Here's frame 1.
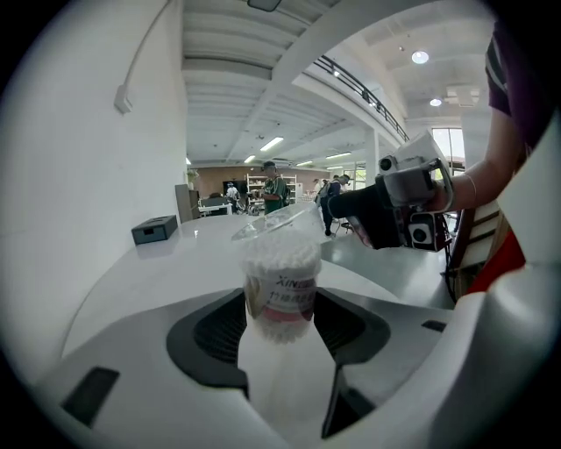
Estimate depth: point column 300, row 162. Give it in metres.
Roughly 4.31 meters.
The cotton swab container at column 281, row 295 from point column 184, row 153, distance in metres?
It's about 2.30 meters.
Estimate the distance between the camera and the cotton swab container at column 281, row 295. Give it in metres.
Maybe 0.06 meters.
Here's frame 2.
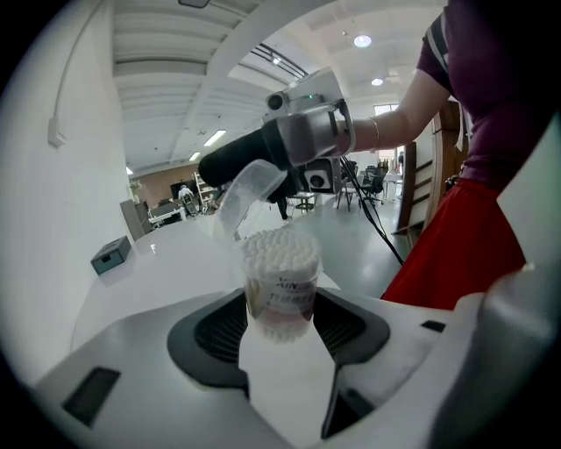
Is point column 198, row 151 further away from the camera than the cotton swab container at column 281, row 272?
yes
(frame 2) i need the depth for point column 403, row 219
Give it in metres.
Around 1.59 meters.
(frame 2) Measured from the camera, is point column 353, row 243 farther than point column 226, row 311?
yes
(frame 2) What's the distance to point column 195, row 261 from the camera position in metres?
Looks like 0.34 meters.
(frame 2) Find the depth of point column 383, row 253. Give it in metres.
Point column 383, row 253 sits about 1.47 meters away.
